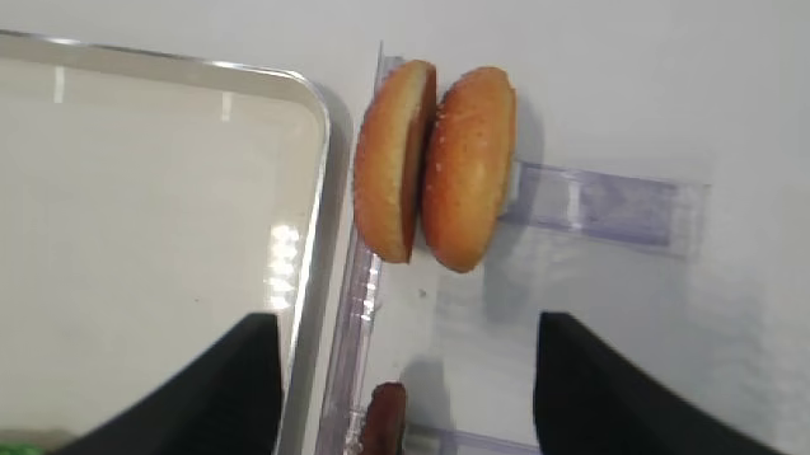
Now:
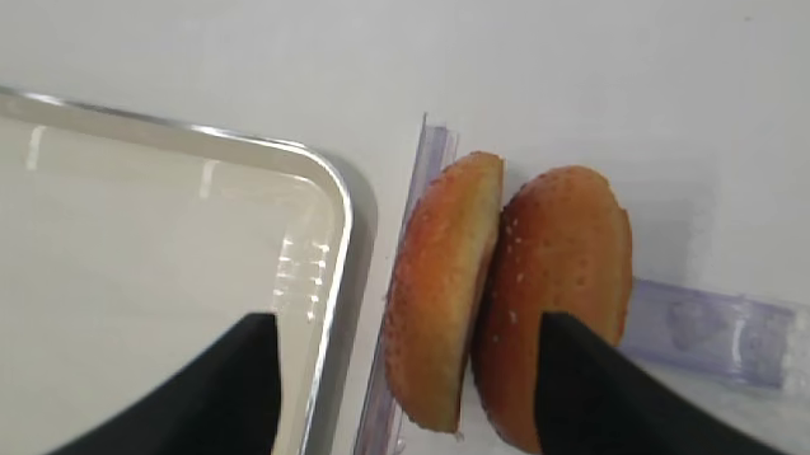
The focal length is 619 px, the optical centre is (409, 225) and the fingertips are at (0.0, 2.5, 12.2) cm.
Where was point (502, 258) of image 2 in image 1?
[432, 132]
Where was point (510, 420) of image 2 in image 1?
[444, 245]
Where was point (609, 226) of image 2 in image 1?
[502, 98]
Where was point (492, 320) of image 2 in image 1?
[427, 175]
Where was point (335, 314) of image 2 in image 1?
[321, 204]
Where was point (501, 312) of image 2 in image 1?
[432, 167]
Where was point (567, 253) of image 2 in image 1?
[472, 118]
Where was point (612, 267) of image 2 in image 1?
[501, 121]
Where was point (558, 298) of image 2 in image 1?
[465, 147]
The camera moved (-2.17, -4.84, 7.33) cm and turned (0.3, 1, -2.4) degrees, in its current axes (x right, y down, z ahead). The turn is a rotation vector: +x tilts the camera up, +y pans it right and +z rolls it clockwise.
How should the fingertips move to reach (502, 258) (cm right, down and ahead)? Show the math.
In image 1: (432, 132)
Lens distortion: small
Corrected for the turn = (432, 132) rotated by (-0.3, -1, 2.4) degrees = (425, 136)
Parallax in y = 136 - 258 = -122 px
Pixels from centre = 136 - 225 = -89 px
Depth = (focal length * move down - pixels from centre * move ahead) / parallax = (619 * (-4.84) - (-89) * 7.33) / (-122) = (-2995.96 - (-652.37)) / (-122) = -2343.59 / (-122) = 19.2 cm
Right of the camera = (x - centre x) * depth / focal length = (502 - 409) * 19.2 / 619 = 2.9 cm
Down from the camera = (y - centre y) * depth / focal length = (258 - 225) * 19.2 / 619 = 1.0 cm
From the fingertips = (right, down, depth) - fingertips = (2.9, 1.0, 19.2) - (0.0, 2.5, 12.2) = (2.9, -1.5, 7.0) cm
Would the fingertips close on that exact spot? no
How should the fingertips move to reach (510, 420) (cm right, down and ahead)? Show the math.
In image 1: (444, 245)
Lens distortion: small
Corrected for the turn = (444, 245) rotated by (-0.3, -1, 2.4) degrees = (432, 249)
Parallax in y = 249 - 420 = -171 px
Pixels from centre = 249 - 225 = 24 px
Depth = (focal length * move down - pixels from centre * move ahead) / parallax = (619 * (-4.84) - 24 * 7.33) / (-171) = (-2995.96 - 175.92) / (-171) = -3171.88 / (-171) = 18.5 cm
Right of the camera = (x - centre x) * depth / focal length = (510 - 409) * 18.5 / 619 = 3.0 cm
Down from the camera = (y - centre y) * depth / focal length = (420 - 225) * 18.5 / 619 = 5.8 cm
From the fingertips = (right, down, depth) - fingertips = (3.0, 5.8, 18.5) - (0.0, 2.5, 12.2) = (3.0, 3.3, 6.3) cm
Would the fingertips close on that exact spot? no
